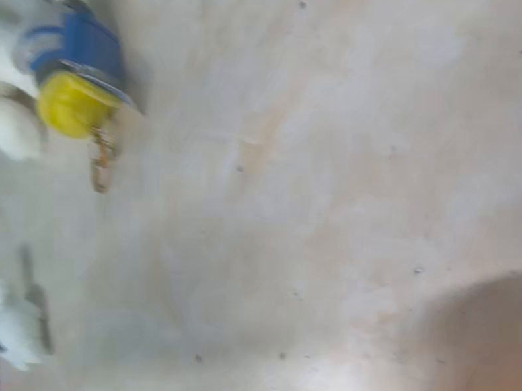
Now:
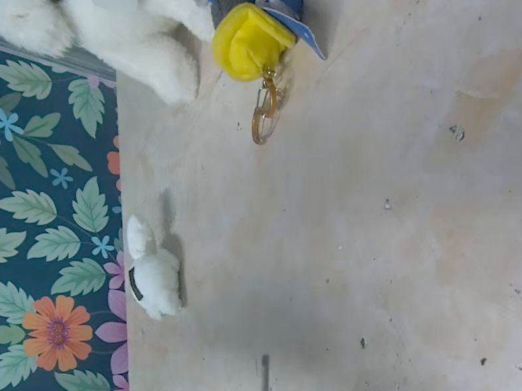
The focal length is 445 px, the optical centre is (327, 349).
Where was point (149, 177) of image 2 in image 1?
[7, 232]
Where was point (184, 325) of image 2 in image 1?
[51, 372]
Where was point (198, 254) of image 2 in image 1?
[59, 300]
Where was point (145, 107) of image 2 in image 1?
out of view
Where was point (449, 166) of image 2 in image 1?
[240, 200]
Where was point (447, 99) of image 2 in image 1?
[233, 146]
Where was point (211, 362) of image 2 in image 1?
out of view
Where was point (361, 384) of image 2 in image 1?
out of view
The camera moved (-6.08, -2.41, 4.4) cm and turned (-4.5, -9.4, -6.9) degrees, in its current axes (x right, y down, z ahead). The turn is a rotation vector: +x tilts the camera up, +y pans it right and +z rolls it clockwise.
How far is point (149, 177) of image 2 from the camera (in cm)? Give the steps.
Match in image 1: (7, 232)
Lens distortion: small, but non-square pixels can throw off triangulation
Depth by eye ≈ 55.5 cm
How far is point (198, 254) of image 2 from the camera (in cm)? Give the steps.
Match in image 1: (59, 300)
Lens distortion: small, but non-square pixels can throw off triangulation
Depth by eye ≈ 45.9 cm
